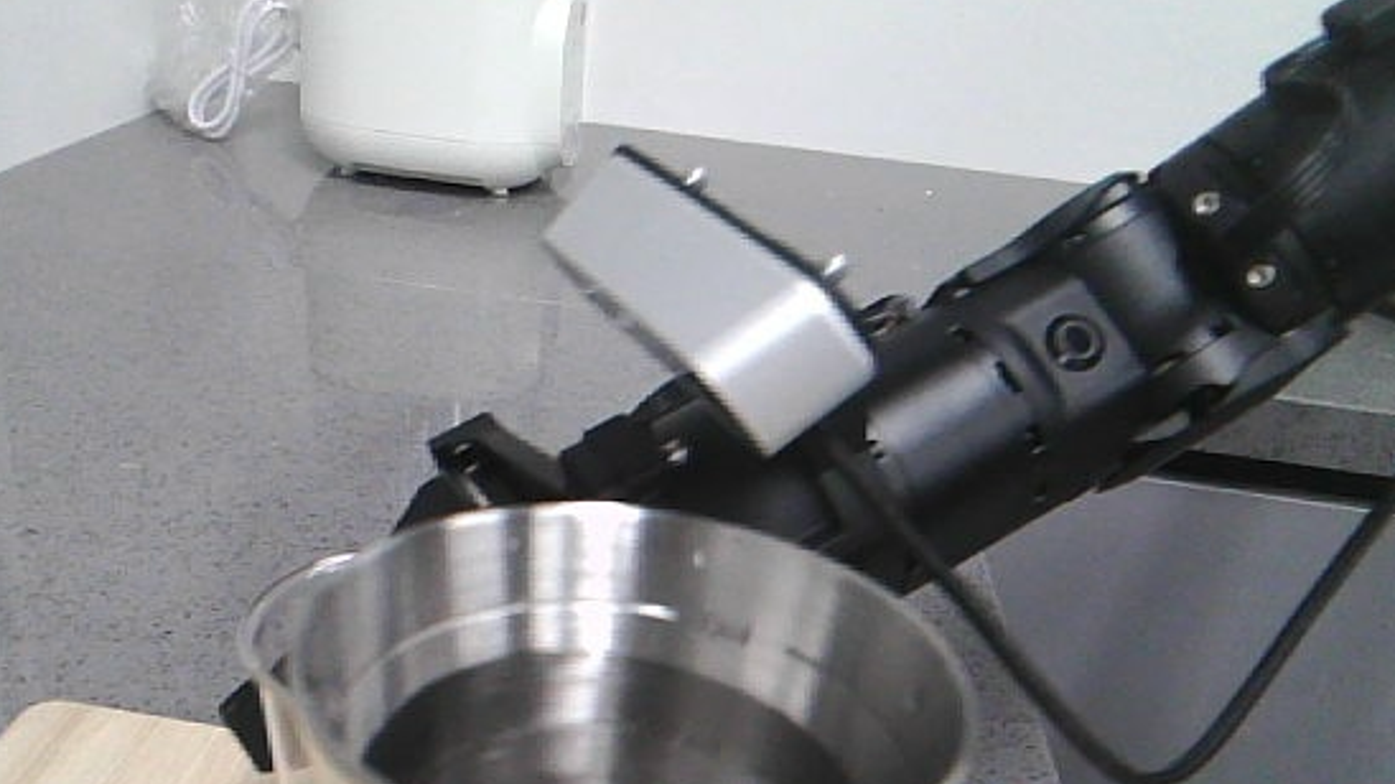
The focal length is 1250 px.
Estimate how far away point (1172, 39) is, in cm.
117.3
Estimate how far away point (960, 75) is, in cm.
120.0
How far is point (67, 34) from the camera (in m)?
0.906
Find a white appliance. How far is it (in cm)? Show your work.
Location: (441, 67)
Endpoints: (301, 78), (581, 78)
Size in pixels = 581 − 301 = 280 px
Real size ≈ 20.7 cm
Distance = focal length × real size ÷ size in pixels = 1250 × 20.7 ÷ 280 = 92.4 cm
